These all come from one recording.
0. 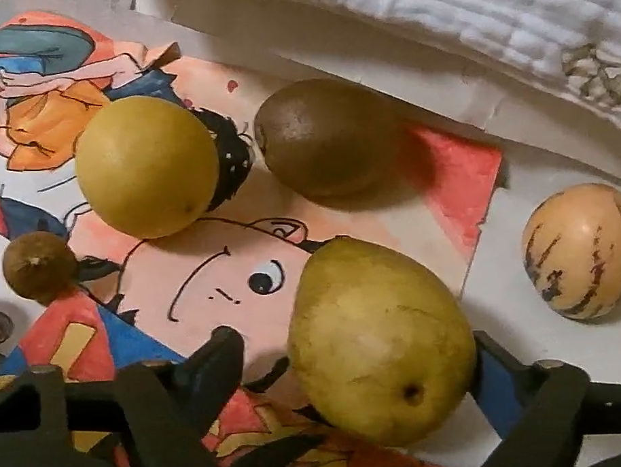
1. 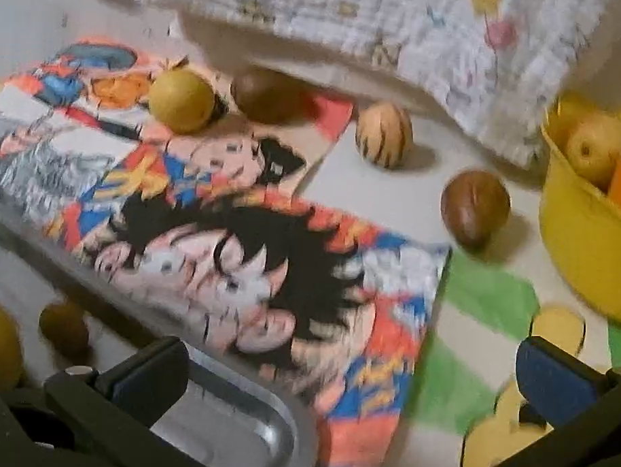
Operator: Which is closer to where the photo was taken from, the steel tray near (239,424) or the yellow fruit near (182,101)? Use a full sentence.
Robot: Of the steel tray near (239,424) and the yellow fruit near (182,101), the lower depth value goes to the steel tray.
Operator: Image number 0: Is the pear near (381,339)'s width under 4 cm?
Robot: no
